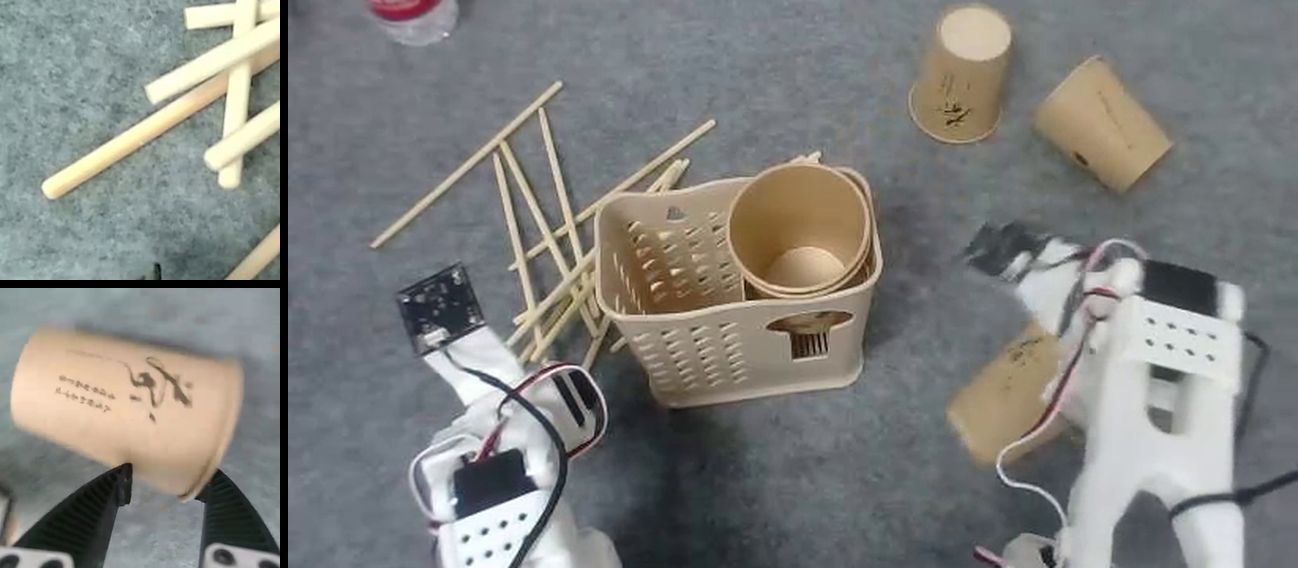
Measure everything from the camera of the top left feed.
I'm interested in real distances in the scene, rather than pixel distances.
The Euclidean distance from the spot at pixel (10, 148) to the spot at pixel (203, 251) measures 48 millimetres.
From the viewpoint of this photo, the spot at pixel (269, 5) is 118 millimetres away.
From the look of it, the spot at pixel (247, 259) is 117 millimetres from the camera.
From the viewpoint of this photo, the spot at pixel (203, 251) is 120 millimetres away.
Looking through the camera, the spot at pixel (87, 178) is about 121 millimetres away.
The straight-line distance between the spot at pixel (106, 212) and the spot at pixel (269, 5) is 58 millimetres.
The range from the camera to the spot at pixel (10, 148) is 124 millimetres.
